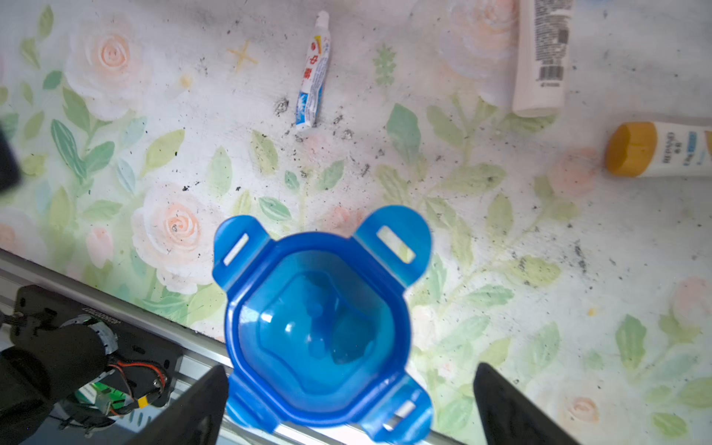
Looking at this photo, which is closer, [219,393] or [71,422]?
[219,393]

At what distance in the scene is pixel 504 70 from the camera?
23.1 centimetres

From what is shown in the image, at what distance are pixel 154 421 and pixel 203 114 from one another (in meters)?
0.258

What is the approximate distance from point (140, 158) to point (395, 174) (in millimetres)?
261

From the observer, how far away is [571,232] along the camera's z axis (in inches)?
9.55

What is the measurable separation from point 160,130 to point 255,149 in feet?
0.327

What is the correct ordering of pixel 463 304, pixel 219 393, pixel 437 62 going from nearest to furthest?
1. pixel 219 393
2. pixel 437 62
3. pixel 463 304

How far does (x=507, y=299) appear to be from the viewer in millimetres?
253

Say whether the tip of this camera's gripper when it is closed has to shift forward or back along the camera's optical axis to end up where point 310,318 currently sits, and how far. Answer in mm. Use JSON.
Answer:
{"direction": "forward", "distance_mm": 24}

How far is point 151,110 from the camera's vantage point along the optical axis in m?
0.251

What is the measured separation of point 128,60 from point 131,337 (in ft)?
0.873

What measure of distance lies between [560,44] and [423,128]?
119 millimetres

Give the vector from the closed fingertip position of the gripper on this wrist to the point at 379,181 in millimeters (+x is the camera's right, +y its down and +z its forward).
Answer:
(29, -98, 152)

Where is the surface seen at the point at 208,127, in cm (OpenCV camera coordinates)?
(-14.1, -9.8, 25.0)

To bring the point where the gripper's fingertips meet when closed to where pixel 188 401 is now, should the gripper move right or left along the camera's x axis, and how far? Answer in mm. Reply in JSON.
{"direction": "left", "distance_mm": 49}

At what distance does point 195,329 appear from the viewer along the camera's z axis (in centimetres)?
27.3

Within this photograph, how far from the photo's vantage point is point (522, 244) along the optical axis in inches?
9.70

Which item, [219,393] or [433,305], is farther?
[433,305]

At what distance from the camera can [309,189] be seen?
251 millimetres

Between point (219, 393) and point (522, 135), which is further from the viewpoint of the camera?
point (522, 135)

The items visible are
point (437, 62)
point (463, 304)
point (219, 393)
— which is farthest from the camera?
point (463, 304)

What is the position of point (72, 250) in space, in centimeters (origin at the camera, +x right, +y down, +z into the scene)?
(-30.1, 1.8, 27.1)

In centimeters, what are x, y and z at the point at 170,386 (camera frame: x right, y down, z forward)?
(-19.7, 15.8, 27.5)

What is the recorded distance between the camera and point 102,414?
26.6 centimetres

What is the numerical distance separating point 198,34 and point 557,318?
17.35 inches

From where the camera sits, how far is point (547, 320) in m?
0.253

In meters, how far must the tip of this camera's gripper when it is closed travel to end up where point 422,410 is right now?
0.057
